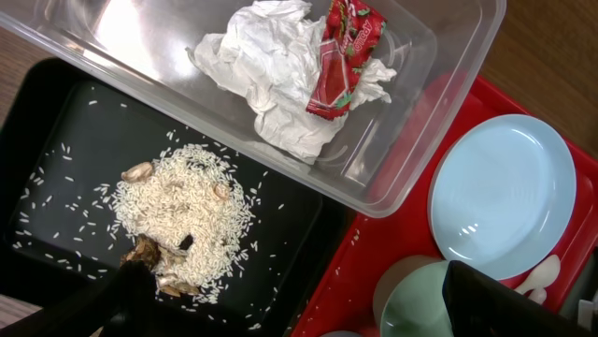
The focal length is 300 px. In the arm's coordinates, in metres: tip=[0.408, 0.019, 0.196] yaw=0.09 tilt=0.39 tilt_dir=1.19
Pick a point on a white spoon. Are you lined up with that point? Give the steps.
White spoon: at (540, 279)
Going straight down, the gripper lands at: (260, 181)
Gap right in the picture ≈ 0.340 m
Gap up in the picture ≈ -0.125 m
Picture right, in the arm's axes = (cos(yaw), sin(yaw)) = (cos(0.09), sin(0.09)) = (0.996, 0.090)
Picture up, in the arm's axes = (-sin(yaw), cos(yaw)) = (-0.090, 0.996)
Move = gap right * picture right + gap up * picture up = 0.340 * (0.996, 0.090) + (-0.125) * (-0.090, 0.996) = (0.350, -0.094) m
New position = tip + move = (0.408, 0.019) + (0.350, -0.094) = (0.758, -0.075) m
Distance to move = sqrt(0.350^2 + (-0.094)^2) = 0.362 m
Lined up (within 0.02 m)? 0.362 >= 0.02, so no
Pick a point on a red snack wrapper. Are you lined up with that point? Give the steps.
Red snack wrapper: at (356, 23)
Going straight down, the gripper lands at: (260, 181)
Gap right in the picture ≈ 0.084 m
Gap up in the picture ≈ 0.145 m
Picture right, in the arm's axes = (cos(yaw), sin(yaw)) = (cos(0.09), sin(0.09)) = (0.996, 0.090)
Picture up, in the arm's axes = (-sin(yaw), cos(yaw)) = (-0.090, 0.996)
Move = gap right * picture right + gap up * picture up = 0.084 * (0.996, 0.090) + 0.145 * (-0.090, 0.996) = (0.071, 0.152) m
New position = tip + move = (0.408, 0.019) + (0.071, 0.152) = (0.479, 0.171) m
Distance to move = sqrt(0.071^2 + 0.152^2) = 0.168 m
Lined up (within 0.02 m)? 0.168 >= 0.02, so no
